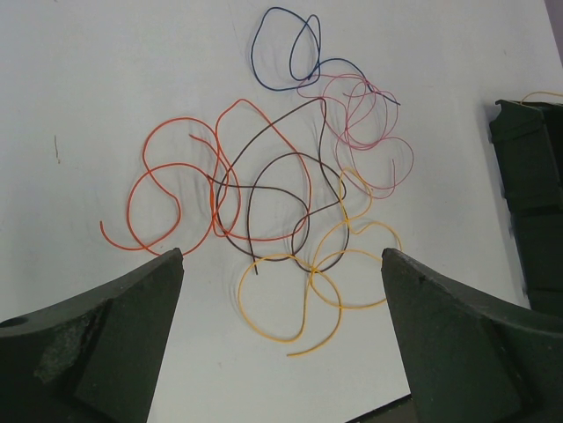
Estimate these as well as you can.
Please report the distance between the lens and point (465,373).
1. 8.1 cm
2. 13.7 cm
1
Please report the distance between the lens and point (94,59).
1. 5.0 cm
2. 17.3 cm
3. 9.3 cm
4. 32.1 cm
4
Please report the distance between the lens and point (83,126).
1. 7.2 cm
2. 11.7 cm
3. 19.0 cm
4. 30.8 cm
4
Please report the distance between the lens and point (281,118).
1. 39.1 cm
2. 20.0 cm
1
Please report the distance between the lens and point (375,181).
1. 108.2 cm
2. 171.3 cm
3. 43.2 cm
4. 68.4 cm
3
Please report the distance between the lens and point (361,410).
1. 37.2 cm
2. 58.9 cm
1
